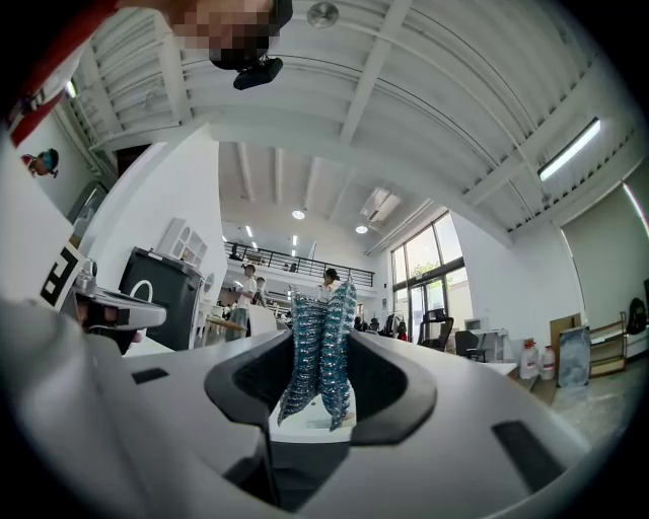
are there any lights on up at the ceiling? yes, several ceiling lights are on.
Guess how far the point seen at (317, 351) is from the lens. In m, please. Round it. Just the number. 0.1
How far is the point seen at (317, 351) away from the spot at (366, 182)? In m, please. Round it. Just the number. 5.9
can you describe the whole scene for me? a fisheye view looks out from a gripper holding something shiny, blue and crinkly in front of the camera. behind it is a big white room with a high beamed ceiling, tall windows and a railed upper level. a few people, some office chairs and other odds and ends are scattered around the space.
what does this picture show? it shows a shiny, bluish, crinkly item between the dark jaws of a gripper, inside a bright, high-ceilinged workspace.
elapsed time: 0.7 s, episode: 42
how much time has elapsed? 0.7 seconds
